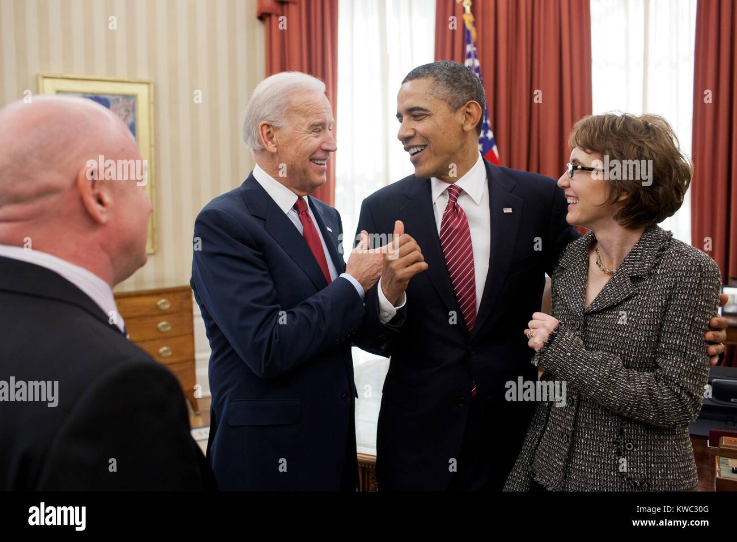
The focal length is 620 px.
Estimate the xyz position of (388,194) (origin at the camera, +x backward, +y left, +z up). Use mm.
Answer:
(-2014, -65, 248)

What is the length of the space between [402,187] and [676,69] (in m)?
3.39

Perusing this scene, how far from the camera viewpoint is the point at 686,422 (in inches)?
56.4

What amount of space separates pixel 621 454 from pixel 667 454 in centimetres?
10

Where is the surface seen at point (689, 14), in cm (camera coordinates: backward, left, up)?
(-433, -225, 179)

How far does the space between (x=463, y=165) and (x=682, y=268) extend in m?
0.77

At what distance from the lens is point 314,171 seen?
6.15 ft

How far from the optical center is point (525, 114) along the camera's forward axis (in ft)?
15.3

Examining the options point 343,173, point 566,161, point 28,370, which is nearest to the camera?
point 28,370

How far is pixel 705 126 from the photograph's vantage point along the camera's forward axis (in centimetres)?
424

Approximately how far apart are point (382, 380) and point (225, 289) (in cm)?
200

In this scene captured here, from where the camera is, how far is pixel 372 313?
5.70 ft

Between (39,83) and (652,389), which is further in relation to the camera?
(39,83)

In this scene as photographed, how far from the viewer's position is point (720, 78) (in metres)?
4.20

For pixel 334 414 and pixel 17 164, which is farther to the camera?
pixel 334 414

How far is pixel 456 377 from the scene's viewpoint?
1.79 m

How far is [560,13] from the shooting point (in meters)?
4.53

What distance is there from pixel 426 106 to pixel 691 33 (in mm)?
3340

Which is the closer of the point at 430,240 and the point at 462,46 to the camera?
the point at 430,240

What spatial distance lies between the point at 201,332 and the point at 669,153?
469 cm

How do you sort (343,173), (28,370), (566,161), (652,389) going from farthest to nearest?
(343,173)
(566,161)
(652,389)
(28,370)

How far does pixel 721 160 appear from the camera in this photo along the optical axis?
421cm

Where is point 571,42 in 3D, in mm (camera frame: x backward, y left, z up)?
(-4512, -1476, 1666)
